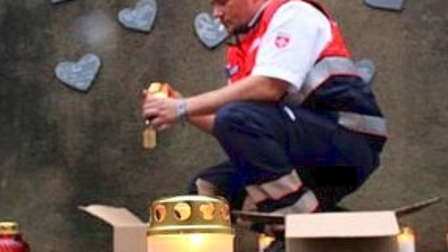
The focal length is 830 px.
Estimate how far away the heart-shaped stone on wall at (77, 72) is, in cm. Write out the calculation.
Edges: (54, 69), (100, 69)
True size ≈ 19.7 cm
Size in pixels = 100 − 54 = 46 px
Distance = focal length × true size / size in pixels = 830 × 19.7 / 46 = 355.5 cm
